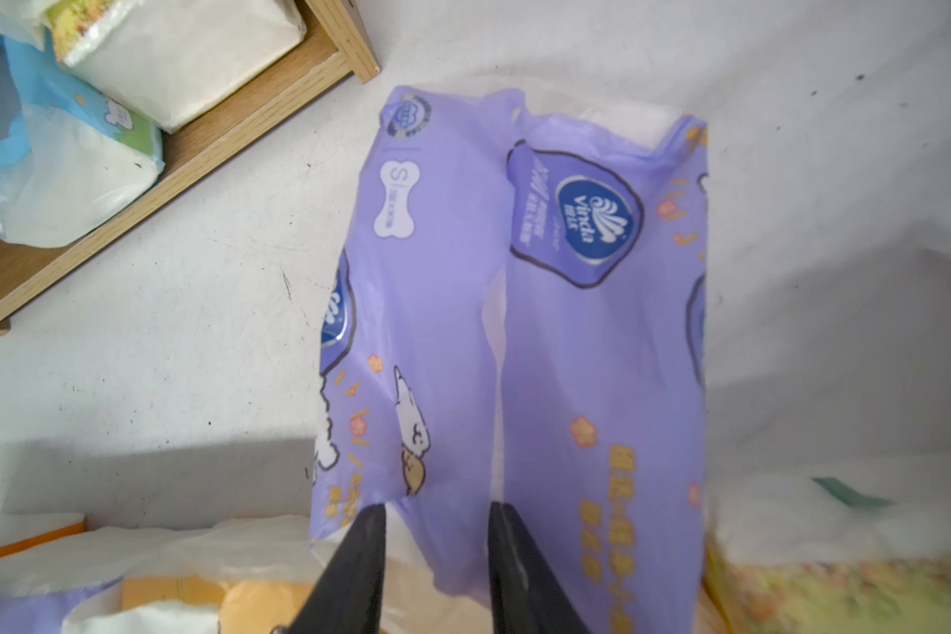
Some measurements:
in-plane offset from the tool axis to the blue pack @ (22, 138) - Left by 17 centimetres / up by 8 centimetres.
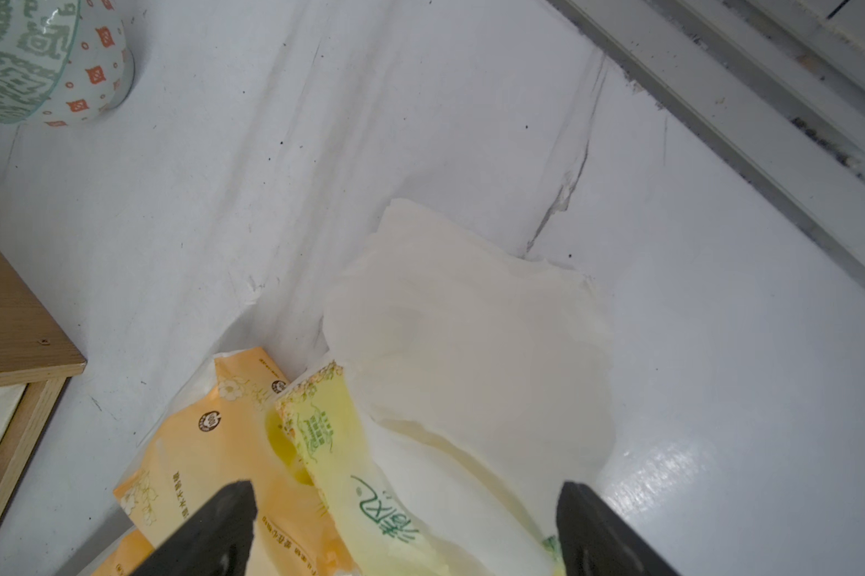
in-plane offset from the tool axis to the metal frame rail @ (750, 105) - Right by 15 centimetres / up by 8 centimetres.
